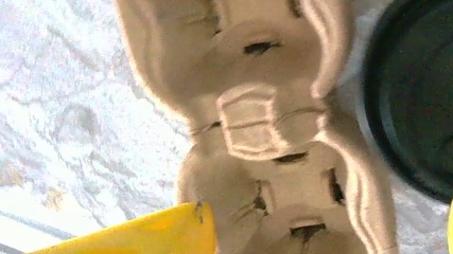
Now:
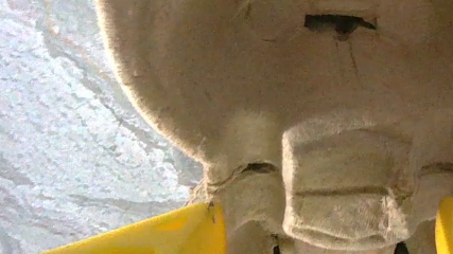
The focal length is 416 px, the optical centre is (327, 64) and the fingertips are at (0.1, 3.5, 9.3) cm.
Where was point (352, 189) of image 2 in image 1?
[251, 123]
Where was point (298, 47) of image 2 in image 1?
[238, 63]
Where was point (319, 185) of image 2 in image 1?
[236, 123]
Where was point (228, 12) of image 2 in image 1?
[198, 51]
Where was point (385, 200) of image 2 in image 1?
[268, 126]
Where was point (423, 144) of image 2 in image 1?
[291, 97]
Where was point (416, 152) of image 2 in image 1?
[281, 100]
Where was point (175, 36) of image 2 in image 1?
[162, 64]
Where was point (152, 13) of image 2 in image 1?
[150, 55]
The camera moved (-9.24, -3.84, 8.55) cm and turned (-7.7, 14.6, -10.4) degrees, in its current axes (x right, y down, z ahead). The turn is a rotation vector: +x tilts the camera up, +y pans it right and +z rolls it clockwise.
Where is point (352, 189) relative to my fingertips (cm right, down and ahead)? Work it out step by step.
Same point in image 1: (251, 123)
Lens distortion: small
Corrected for the turn = (251, 123) rotated by (7.7, -14.6, 10.4) degrees = (130, 43)
Disparity in x = 130 - 352 = -222 px
Pixels from centre = 130 - 327 = -197 px
Depth = (focal length · move right - pixels from centre · move ahead) / disparity = (416 · (-9.24) - (-197) · 8.55) / (-222) = (-3843.84 - (-1684.35)) / (-222) = -2159.49 / (-222) = 9.7 cm
Right of the camera = (x - centre x) · depth / focal length = (352 - 327) · 9.7 / 416 = 0.6 cm
Down from the camera = (y - centre y) · depth / focal length = (189 - 64) · 9.7 / 416 = 2.9 cm
From the fingertips = (right, down, depth) - fingertips = (0.6, 2.9, 9.7) - (0.1, 3.5, 9.3) = (0.5, -0.6, 0.4) cm
Between the fingers? maybe
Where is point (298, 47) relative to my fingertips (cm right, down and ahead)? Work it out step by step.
Same point in image 1: (238, 63)
Lens distortion: small
Corrected for the turn = (238, 63) rotated by (7.7, -14.6, 10.4) degrees = (124, -24)
Disparity in x = 124 - 298 = -174 px
Pixels from centre = 124 - 327 = -203 px
Depth = (focal length · move right - pixels from centre · move ahead) / disparity = (416 · (-9.24) - (-203) · 8.55) / (-174) = (-3843.84 - (-1735.65)) / (-174) = -2108.19 / (-174) = 12.1 cm
Right of the camera = (x - centre x) · depth / focal length = (298 - 327) · 12.1 / 416 = -0.8 cm
Down from the camera = (y - centre y) · depth / focal length = (47 - 64) · 12.1 / 416 = -0.5 cm
From the fingertips = (right, down, depth) - fingertips = (-0.8, -0.5, 12.1) - (0.1, 3.5, 9.3) = (-0.9, -4.0, 2.8) cm
Between the fingers? no
